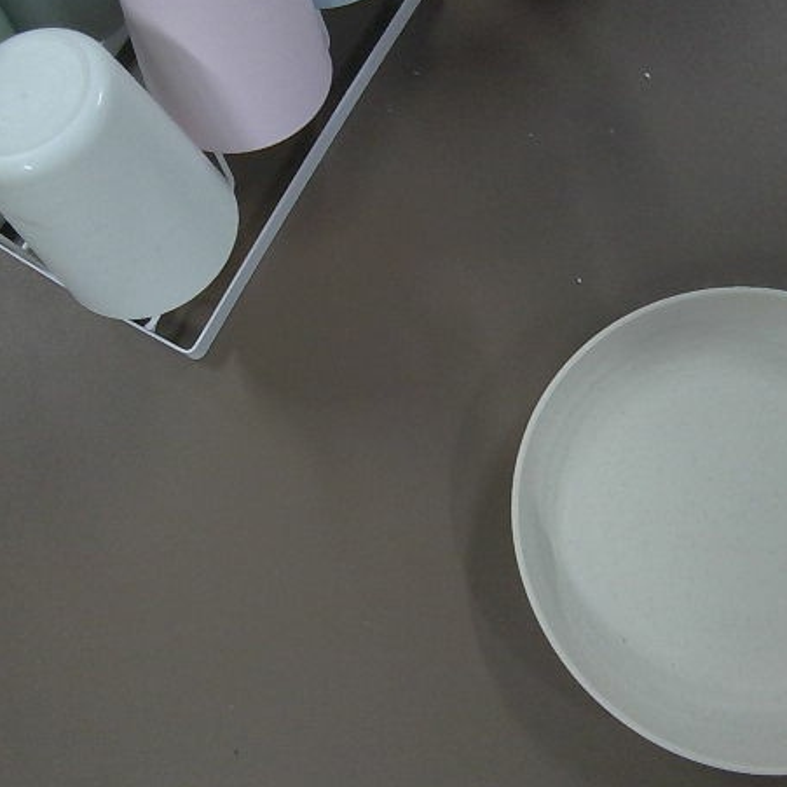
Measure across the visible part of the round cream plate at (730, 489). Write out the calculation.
Real size ≈ 19.9 cm
Edge pixels: (729, 288), (729, 768)
Apparent size = 768 − 288 = 480 px
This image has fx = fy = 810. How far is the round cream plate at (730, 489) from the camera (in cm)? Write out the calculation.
Distance from the camera = focal length × real size / apparent size = 810 × 19.9 / 480 = 33.6 cm
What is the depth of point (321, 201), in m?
0.405
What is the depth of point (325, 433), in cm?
38.4
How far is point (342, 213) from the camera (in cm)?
40.2
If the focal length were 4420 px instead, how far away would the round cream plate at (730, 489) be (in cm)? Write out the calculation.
Distance from the camera = focal length × real size / apparent size = 4420 × 19.9 / 480 = 183.2 cm
